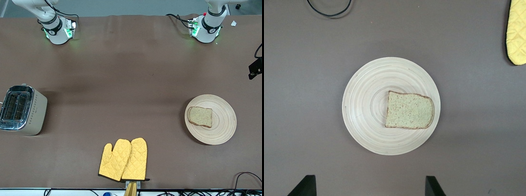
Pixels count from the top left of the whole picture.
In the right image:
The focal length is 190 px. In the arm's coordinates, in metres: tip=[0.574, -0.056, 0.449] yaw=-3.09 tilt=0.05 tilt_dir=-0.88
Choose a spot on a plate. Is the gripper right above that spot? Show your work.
Plate: at (366, 124)
Where the gripper would land: (383, 129)
Offset right in the picture ≈ -0.054 m
Offset up in the picture ≈ 0.018 m
Picture right, in the arm's axes = (cos(yaw), sin(yaw)) = (cos(-3.09), sin(-3.09)) = (-0.999, -0.052)
Picture up, in the arm's axes = (-sin(yaw), cos(yaw)) = (0.052, -0.999)
Move = offset right · picture right + offset up · picture up = -0.054 · (-0.999, -0.052) + 0.018 · (0.052, -0.999) = (0.055, -0.015) m
Target = tip + move = (0.574, -0.056) + (0.055, -0.015) = (0.629, -0.071) m
Length of the move = √(0.055² + (-0.015)²) = 0.057 m
Lined up (within 0.02 m)? 0.057 ≥ 0.02, so no
